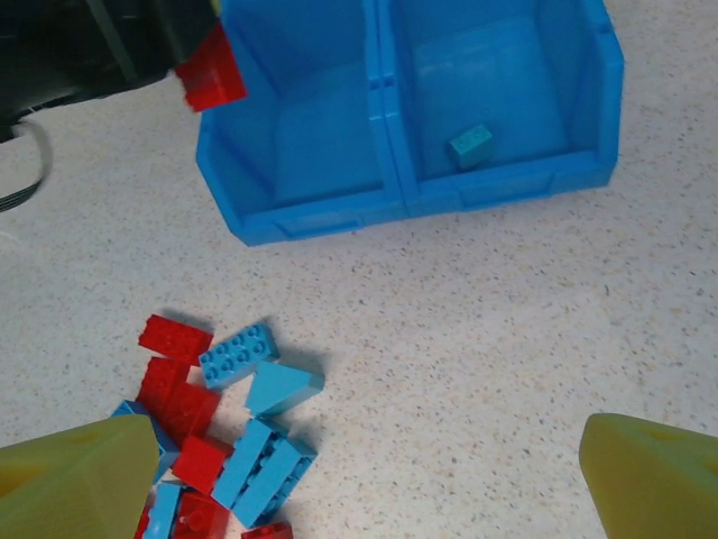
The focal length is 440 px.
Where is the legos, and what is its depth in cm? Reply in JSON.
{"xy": [238, 356], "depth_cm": 36.9}
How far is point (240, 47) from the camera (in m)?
0.425
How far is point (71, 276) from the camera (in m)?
0.492
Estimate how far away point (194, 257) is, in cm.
45.1
